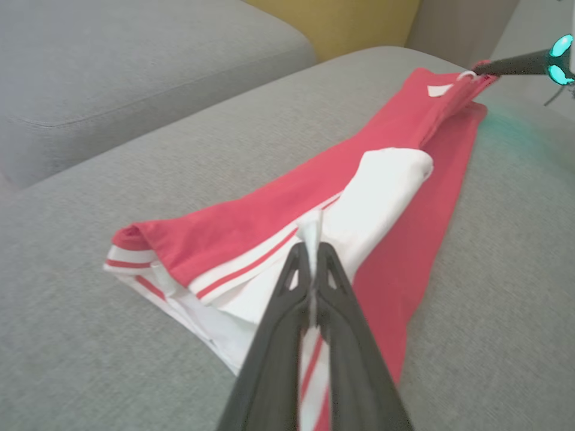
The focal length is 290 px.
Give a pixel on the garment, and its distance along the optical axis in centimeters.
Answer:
(263,234), 19.0 centimeters

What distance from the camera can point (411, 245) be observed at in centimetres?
21.2

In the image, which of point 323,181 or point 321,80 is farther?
point 321,80

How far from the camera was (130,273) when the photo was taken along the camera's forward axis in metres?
0.17

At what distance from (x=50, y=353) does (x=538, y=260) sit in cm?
34.7

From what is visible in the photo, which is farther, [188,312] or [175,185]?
[175,185]

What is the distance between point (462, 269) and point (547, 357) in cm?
7.9

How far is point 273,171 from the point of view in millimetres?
262

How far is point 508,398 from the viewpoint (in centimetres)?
15.7

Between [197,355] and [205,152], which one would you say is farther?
[205,152]

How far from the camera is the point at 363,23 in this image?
2.087ft

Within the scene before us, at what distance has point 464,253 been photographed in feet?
0.71

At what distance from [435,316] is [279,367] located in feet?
0.53

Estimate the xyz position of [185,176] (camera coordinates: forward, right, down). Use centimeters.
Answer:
(25.7, -8.6, -3.3)

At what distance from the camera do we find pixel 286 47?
58.5 centimetres

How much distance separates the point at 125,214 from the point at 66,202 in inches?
2.17

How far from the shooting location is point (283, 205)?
21.2 cm

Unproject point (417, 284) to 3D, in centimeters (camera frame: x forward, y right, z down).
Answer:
(19.4, 9.0, 4.7)
